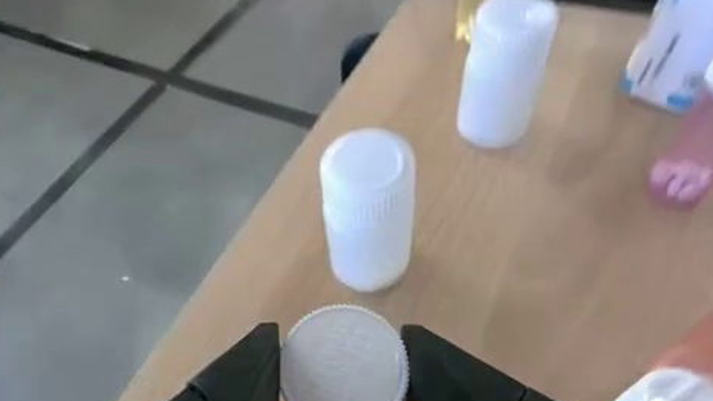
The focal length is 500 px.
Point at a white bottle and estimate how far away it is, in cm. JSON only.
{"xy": [369, 159], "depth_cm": 16.4}
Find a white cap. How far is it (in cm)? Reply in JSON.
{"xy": [346, 358], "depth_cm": 10.0}
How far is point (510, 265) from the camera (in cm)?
20.1
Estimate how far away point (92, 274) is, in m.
1.468
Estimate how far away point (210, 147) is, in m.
1.690
